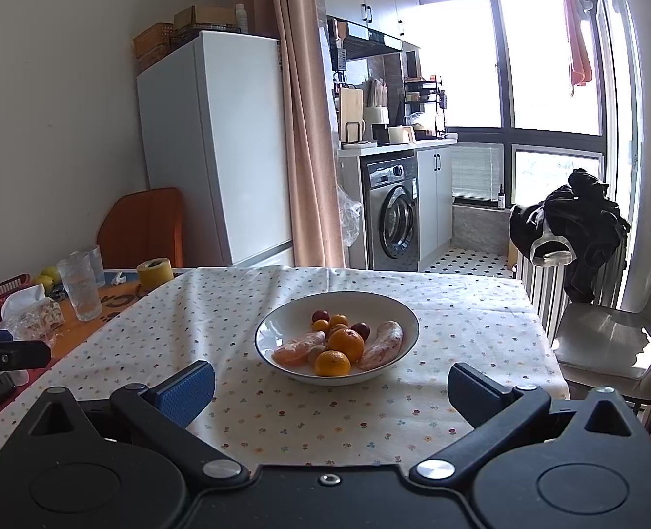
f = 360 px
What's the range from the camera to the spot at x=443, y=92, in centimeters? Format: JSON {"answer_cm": 261.4}
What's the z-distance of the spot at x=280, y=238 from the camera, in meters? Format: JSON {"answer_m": 1.482}
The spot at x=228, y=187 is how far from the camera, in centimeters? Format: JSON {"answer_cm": 123.4}
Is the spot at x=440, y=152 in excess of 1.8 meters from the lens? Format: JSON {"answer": true}
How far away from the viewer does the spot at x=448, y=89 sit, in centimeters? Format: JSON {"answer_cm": 270.5}
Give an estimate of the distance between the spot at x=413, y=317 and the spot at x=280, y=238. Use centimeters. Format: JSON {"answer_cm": 107.8}
